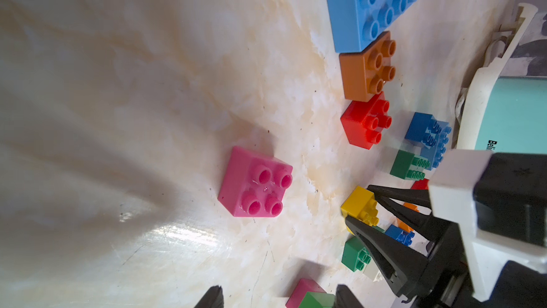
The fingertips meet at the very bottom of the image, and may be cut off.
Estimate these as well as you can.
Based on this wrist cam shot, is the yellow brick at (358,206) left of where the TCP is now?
Nope
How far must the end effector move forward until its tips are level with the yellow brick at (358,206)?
11.5 cm
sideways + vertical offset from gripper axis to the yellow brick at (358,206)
Right: 8.3 cm, then down: 3.0 cm
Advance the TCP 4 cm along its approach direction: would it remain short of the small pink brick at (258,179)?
Nope
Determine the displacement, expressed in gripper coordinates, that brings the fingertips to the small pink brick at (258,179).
Left: 0.8 cm, then up: 4.3 cm, then forward: 2.8 cm
